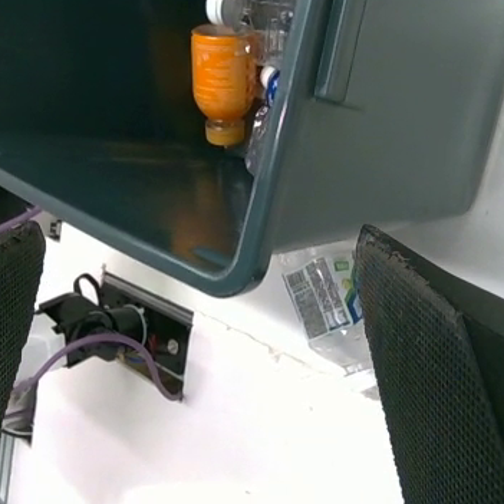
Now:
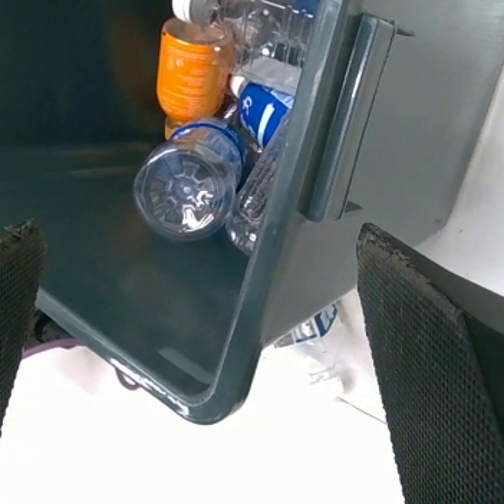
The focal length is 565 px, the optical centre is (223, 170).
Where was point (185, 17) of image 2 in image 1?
[218, 21]
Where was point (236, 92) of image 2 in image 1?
[265, 89]
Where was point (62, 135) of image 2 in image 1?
[106, 128]
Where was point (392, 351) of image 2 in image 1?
on the gripper
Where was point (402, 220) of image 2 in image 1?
[419, 168]
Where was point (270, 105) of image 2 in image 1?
hidden
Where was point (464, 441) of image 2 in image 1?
on the gripper
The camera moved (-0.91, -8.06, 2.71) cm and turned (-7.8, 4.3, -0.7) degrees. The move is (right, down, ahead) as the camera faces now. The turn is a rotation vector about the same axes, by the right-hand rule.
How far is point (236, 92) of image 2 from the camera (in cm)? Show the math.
Same point in image 1: (265, 89)
Lens distortion: small
Without the rotation = (265, 89) rotated by (7.8, -4.3, 0.7) degrees = (225, 9)
Parallax in y = 9 - 92 = -83 px
Pixels from centre = 9 - 170 = -161 px
Depth = (focal length × move down - pixels from centre × move ahead) / parallax = (565 × (-8.06) - (-161) × 2.71) / (-83) = (-4553.9 - (-436.31)) / (-83) = -4117.59 / (-83) = 49.6 cm
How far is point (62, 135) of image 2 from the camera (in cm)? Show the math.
Same point in image 1: (106, 128)
Lens distortion: small
Without the rotation = (106, 128) rotated by (7.8, -4.3, 0.7) degrees = (59, 46)
Parallax in y = 46 - 135 = -89 px
Pixels from centre = 46 - 170 = -124 px
Depth = (focal length × move down - pixels from centre × move ahead) / parallax = (565 × (-8.06) - (-124) × 2.71) / (-89) = (-4553.9 - (-336.04)) / (-89) = -4217.86 / (-89) = 47.4 cm
